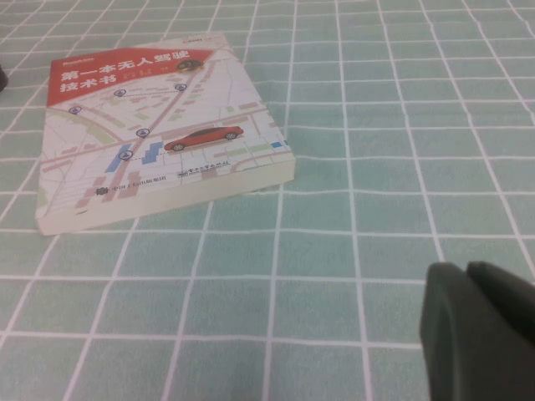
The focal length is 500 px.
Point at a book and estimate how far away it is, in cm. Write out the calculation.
Position in the image: (160, 125)
Opposite edges: (42, 151), (262, 101)
Apparent size = sqrt((262 - 42)^2 + (151 - 101)^2) = 226 px
Physical size: about 17.2 cm
Depth = focal length * physical size / apparent size = 500 * 17.2 / 226 = 38.1 cm
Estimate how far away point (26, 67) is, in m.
0.532
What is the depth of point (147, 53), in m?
0.495
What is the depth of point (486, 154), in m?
0.361
